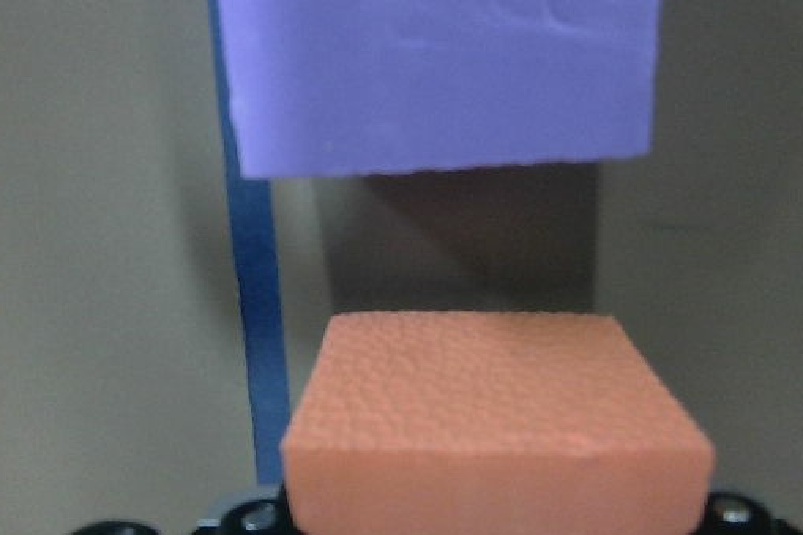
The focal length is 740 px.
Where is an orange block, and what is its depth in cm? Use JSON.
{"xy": [497, 453], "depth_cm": 9.5}
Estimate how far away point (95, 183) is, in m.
0.166
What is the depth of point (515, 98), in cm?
9.9
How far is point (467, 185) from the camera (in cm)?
16.6
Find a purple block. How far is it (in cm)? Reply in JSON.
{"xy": [434, 29], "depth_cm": 9.6}
